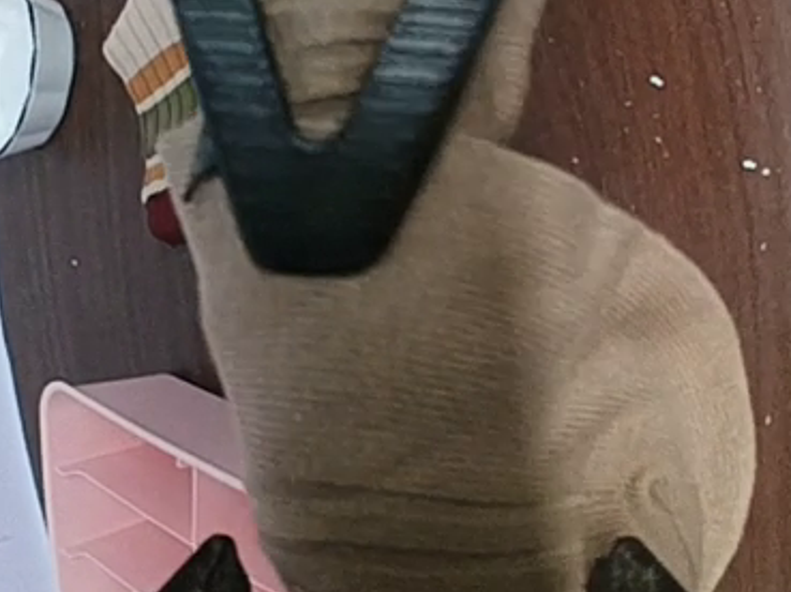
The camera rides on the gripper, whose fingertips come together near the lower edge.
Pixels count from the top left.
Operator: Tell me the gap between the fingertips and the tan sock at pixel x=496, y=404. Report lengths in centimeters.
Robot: I estimate 3.2 cm.
